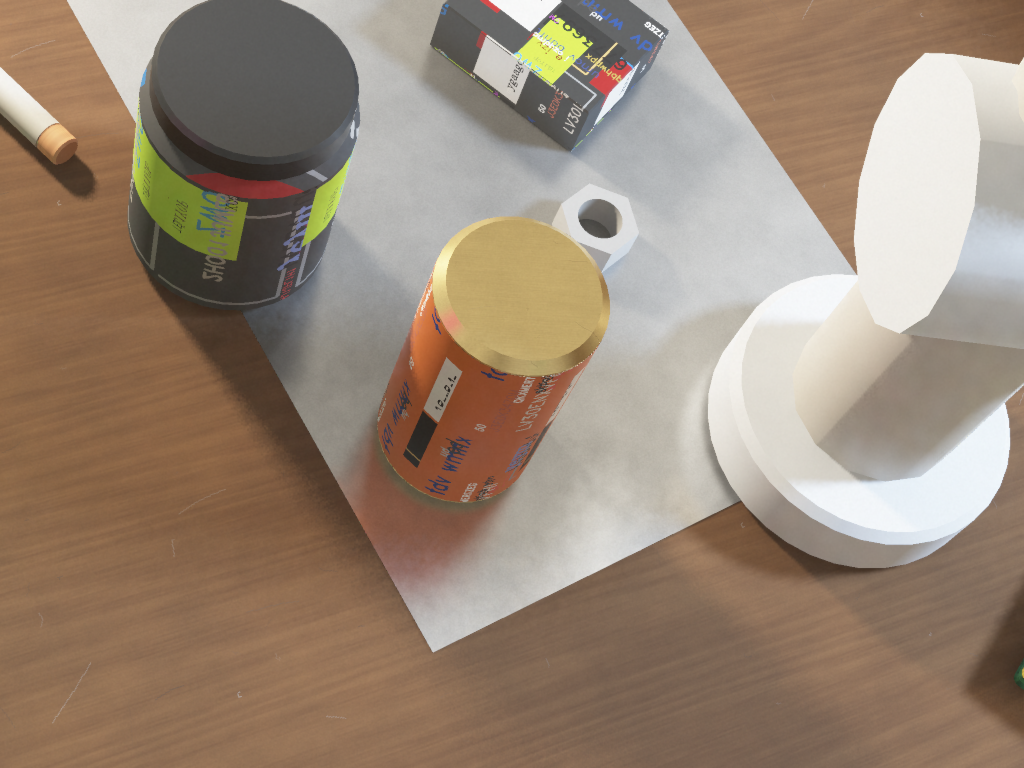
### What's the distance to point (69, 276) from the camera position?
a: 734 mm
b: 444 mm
a: 734 mm

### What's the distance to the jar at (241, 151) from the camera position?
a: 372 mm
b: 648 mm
b: 648 mm

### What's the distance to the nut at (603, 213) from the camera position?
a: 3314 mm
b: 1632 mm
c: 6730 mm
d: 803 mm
d: 803 mm

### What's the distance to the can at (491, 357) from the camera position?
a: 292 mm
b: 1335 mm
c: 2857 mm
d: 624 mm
d: 624 mm

